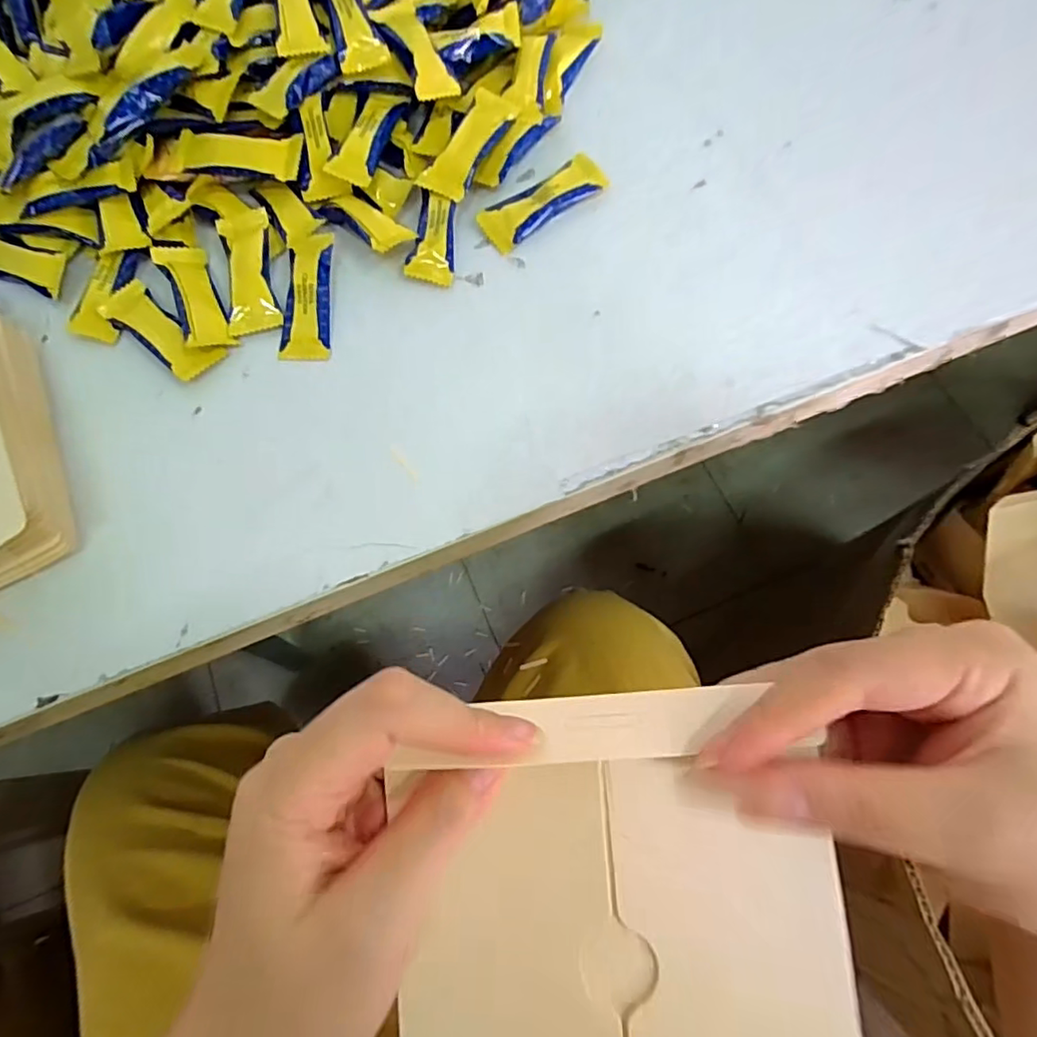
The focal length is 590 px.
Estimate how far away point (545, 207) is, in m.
0.30
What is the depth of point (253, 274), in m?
0.29
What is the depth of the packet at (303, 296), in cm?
29.5
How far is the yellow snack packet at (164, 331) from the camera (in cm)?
29.5
